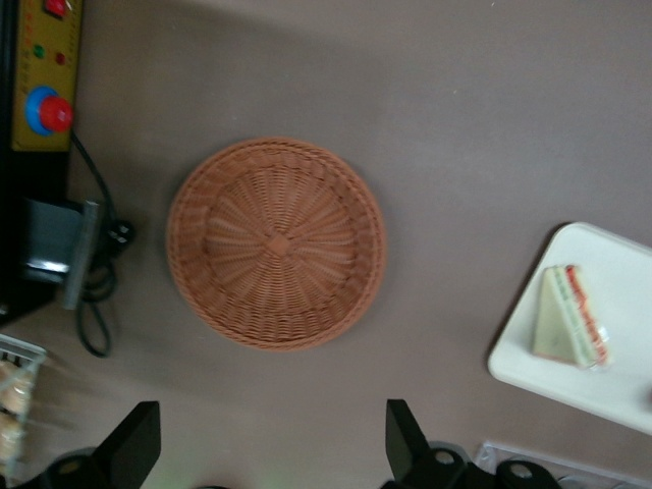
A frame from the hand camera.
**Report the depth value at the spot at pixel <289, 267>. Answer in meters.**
Looks like 0.572 meters.

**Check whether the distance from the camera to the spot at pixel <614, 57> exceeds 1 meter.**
no

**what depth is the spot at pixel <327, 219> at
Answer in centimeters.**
Somewhere near 55.5 centimeters.

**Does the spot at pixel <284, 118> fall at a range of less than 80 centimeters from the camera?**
yes

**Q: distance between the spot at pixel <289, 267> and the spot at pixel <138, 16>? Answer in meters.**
About 0.387 meters.

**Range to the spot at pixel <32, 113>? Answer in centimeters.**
45.4 centimeters.

